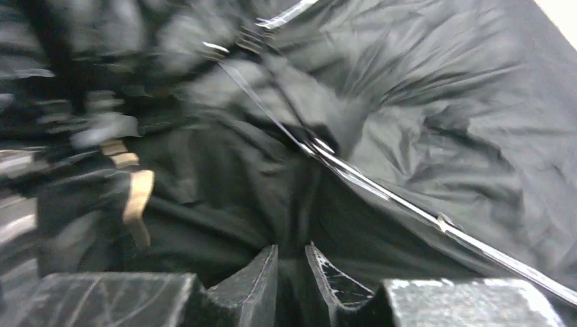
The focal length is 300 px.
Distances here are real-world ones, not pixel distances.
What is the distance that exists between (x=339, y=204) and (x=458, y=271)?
2.35 inches

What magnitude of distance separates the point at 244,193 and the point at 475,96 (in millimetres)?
158

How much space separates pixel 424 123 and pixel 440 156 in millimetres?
24

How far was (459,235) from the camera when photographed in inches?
5.31

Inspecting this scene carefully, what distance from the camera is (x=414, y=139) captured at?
166mm

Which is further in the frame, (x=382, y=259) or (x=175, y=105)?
(x=175, y=105)

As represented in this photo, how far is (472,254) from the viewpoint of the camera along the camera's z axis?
0.132 metres

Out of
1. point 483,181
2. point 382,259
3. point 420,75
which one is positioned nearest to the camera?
point 382,259

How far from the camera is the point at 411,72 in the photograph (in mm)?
186

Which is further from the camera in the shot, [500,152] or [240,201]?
[500,152]

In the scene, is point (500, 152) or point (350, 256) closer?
point (350, 256)

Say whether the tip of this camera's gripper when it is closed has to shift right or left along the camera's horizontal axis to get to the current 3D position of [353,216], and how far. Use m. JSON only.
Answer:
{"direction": "right", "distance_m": 0.030}

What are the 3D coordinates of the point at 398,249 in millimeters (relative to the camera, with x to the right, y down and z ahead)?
(47, 37, 133)

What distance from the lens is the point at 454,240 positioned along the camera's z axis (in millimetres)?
134

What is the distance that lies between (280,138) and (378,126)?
0.058 metres

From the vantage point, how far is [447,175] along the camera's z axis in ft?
0.505

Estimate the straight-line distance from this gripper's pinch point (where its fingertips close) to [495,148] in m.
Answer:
0.125

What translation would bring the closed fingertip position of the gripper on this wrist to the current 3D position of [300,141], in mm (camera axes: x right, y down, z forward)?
(6, -49, 3)

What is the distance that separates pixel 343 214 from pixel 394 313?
109mm

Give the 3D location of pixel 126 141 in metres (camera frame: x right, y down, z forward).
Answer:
(-0.082, -0.013, 0.143)

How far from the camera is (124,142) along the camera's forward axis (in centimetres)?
14.3

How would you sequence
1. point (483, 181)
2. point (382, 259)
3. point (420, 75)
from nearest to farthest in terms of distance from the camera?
point (382, 259)
point (483, 181)
point (420, 75)

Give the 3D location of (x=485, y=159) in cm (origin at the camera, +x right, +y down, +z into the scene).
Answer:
(10.7, -0.5, 16.3)

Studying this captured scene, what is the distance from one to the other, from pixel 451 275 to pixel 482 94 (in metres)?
0.123

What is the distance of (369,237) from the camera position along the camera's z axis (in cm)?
13.5

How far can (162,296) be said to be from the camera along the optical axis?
0.032m

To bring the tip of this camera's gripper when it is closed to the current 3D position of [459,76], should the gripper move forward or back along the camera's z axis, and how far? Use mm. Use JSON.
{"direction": "forward", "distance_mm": 44}
